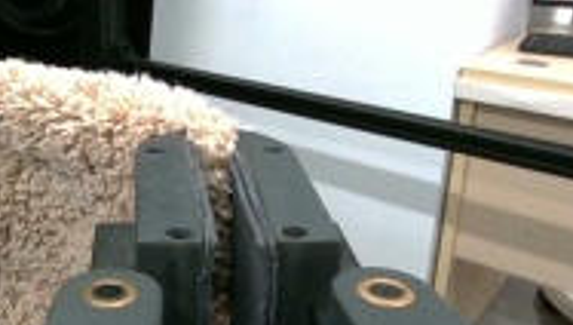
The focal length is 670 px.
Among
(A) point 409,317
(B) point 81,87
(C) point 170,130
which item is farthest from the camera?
(B) point 81,87

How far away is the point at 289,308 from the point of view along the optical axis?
8.1 centimetres

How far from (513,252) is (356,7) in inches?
23.42

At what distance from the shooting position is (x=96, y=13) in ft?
4.615

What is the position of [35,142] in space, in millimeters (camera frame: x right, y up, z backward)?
(-57, 4, -144)

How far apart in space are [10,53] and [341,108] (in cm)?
79.0

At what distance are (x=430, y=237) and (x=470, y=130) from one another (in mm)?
480

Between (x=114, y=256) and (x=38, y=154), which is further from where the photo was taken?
(x=38, y=154)

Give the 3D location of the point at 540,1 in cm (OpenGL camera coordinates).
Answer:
(57.6, 37.6, -168.0)

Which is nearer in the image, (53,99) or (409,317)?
(409,317)

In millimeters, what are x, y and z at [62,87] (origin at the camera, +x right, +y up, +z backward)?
(-51, 17, -147)

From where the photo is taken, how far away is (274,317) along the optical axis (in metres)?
0.081

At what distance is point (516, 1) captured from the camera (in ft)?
5.229

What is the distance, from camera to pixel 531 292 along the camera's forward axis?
2036 millimetres

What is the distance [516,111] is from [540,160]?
33.3 centimetres

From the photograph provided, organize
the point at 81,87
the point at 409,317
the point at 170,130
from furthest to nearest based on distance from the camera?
the point at 81,87, the point at 170,130, the point at 409,317

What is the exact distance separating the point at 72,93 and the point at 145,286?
0.276ft

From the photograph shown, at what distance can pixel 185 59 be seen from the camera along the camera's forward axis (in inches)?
67.12

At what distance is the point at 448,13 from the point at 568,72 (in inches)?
9.42

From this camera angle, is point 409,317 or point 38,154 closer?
point 409,317

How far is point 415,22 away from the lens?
4.523 ft

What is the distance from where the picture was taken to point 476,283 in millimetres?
1777

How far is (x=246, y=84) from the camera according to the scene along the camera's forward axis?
50.90 inches
